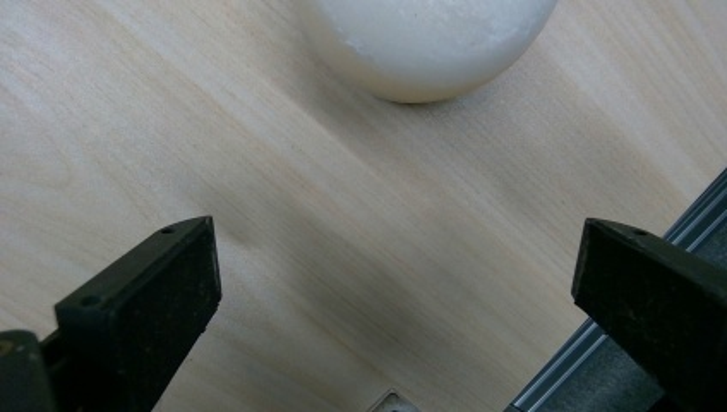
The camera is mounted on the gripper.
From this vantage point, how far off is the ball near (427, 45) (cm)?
8.1 cm or so.
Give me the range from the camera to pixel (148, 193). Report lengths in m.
Somewhere near 0.118 m.
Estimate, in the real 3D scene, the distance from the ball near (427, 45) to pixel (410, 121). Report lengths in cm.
The distance is about 4.2 cm.
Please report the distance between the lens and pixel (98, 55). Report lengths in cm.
10.9 cm, roughly.
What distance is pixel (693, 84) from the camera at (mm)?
Roughly 129 mm from the viewpoint.
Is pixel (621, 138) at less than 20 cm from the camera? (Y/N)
Y
